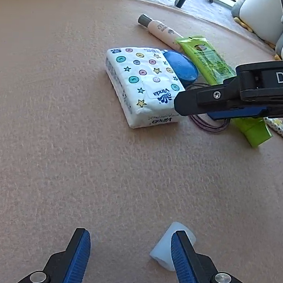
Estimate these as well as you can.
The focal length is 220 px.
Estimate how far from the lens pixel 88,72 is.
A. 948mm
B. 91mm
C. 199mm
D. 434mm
C. 199mm
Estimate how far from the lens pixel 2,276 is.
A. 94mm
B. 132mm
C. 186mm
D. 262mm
A. 94mm
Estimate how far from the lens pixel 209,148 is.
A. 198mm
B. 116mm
A. 198mm
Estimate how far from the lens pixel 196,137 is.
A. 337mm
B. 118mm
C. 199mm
C. 199mm
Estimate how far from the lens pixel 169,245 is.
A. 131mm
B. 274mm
A. 131mm
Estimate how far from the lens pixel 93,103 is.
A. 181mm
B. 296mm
A. 181mm
